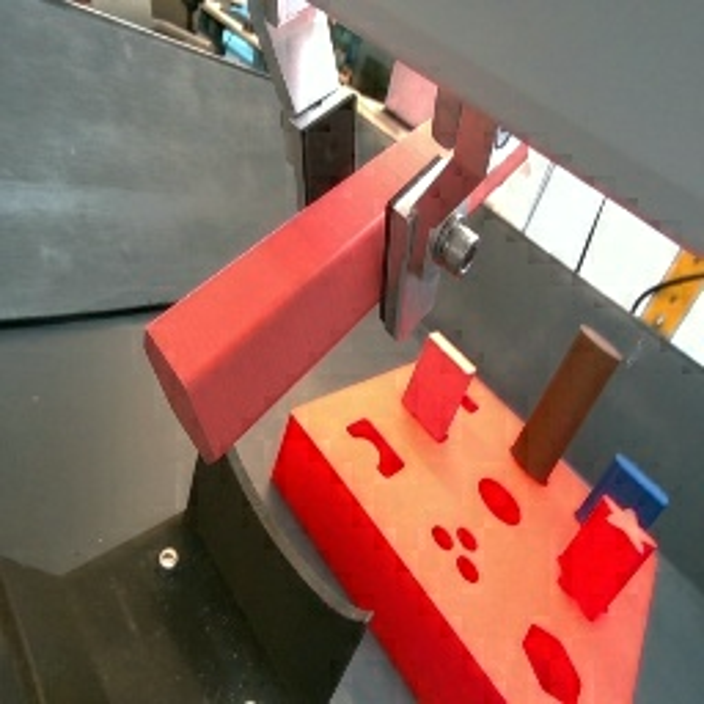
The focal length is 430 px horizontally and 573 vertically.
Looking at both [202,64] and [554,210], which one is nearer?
[202,64]

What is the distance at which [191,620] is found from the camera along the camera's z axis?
0.729 ft

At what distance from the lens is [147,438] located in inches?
11.64

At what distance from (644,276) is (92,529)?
3.978 feet

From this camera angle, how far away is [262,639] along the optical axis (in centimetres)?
22.6

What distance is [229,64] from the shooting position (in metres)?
0.493

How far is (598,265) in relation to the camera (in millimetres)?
1142

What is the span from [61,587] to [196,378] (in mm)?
178

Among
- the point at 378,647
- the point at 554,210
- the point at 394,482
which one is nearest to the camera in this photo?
the point at 378,647

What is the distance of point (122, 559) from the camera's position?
8.99 inches

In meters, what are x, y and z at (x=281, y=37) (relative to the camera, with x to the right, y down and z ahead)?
(-0.018, -0.068, 0.123)

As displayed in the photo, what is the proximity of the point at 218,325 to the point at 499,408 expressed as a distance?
0.376m

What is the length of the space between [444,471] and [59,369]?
0.932 ft

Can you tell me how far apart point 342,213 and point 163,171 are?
35.4 centimetres

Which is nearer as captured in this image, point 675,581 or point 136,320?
point 136,320

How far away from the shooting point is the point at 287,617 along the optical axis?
211 millimetres

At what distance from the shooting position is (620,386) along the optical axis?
0.489 meters

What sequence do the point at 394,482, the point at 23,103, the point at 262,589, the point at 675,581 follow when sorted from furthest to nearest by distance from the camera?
the point at 675,581
the point at 23,103
the point at 394,482
the point at 262,589

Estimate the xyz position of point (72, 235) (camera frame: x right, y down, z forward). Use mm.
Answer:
(-219, -71, 344)

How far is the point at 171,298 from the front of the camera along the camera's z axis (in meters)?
0.400

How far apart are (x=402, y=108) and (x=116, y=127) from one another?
2040 mm

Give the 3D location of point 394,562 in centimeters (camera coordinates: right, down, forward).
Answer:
(2.9, 9.2, 25.0)

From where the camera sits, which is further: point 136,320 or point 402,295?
point 136,320
